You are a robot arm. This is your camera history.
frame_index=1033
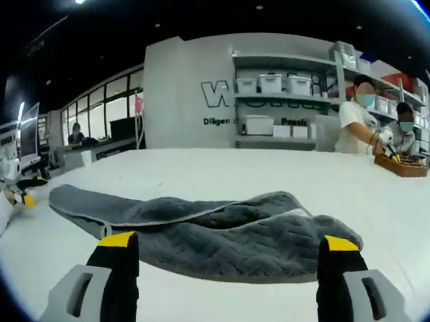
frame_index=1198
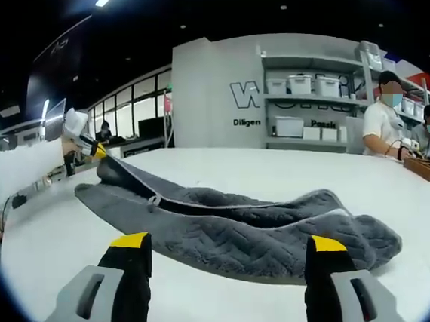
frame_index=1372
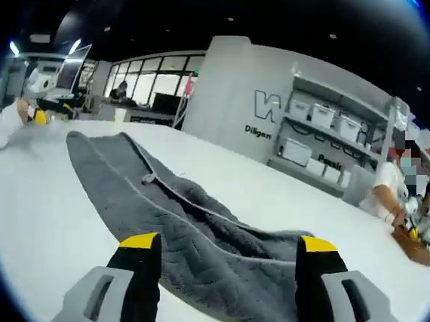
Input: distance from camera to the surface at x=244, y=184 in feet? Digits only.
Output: 1.6
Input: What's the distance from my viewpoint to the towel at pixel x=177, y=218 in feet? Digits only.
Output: 0.7
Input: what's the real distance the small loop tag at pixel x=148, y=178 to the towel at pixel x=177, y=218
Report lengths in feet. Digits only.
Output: 0.4
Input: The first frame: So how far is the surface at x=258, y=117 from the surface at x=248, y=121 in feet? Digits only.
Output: 0.5
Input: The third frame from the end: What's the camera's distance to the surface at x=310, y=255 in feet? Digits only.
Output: 0.5
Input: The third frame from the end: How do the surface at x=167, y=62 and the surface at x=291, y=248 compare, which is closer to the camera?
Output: surface at x=291, y=248
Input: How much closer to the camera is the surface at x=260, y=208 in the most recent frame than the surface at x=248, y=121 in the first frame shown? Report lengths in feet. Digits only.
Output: 5.9
